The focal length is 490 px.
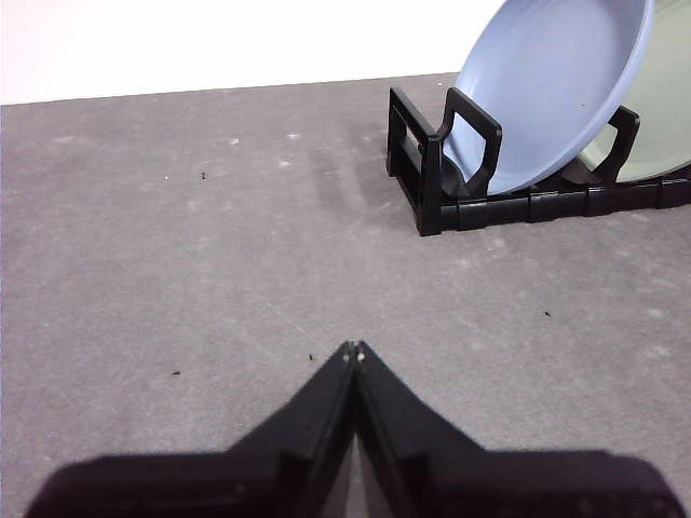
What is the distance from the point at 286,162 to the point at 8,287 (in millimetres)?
253

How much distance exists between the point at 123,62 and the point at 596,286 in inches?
24.44

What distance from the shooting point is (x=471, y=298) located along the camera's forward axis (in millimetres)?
311

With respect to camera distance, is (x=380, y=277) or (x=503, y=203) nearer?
(x=380, y=277)

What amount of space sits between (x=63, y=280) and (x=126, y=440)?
15.1 cm

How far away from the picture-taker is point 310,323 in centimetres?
29.4

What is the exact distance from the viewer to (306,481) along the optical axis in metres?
0.07

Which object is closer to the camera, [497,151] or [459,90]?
[497,151]

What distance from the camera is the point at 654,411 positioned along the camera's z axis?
239mm

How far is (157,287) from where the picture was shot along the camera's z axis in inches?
12.71

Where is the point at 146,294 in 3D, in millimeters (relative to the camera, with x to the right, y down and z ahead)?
(-133, 22, 316)

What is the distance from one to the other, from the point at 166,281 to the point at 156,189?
14.2 centimetres

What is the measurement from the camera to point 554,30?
1.288ft

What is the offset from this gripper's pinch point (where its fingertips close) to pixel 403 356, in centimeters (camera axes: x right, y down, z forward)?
(2.8, 2.7, 13.8)

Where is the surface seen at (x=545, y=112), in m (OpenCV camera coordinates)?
(0.146, -0.112, 0.375)

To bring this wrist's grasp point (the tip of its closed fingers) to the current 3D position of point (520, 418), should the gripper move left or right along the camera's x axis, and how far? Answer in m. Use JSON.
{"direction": "right", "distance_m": 0.081}

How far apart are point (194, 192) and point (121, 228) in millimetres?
72

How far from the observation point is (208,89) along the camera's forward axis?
2.208 feet

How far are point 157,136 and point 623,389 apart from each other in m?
0.49

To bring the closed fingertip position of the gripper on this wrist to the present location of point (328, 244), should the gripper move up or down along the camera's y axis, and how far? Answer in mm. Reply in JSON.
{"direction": "up", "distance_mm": 38}

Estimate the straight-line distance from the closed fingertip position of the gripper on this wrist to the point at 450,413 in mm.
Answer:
127

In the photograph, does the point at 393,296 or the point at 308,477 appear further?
the point at 393,296

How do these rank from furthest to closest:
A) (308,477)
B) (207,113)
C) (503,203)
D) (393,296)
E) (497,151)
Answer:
(207,113), (503,203), (497,151), (393,296), (308,477)

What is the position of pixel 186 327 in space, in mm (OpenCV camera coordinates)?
(-99, 40, 292)

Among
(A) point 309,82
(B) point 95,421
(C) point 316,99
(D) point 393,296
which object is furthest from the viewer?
(A) point 309,82

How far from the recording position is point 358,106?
615 mm

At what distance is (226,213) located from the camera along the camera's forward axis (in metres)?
0.40
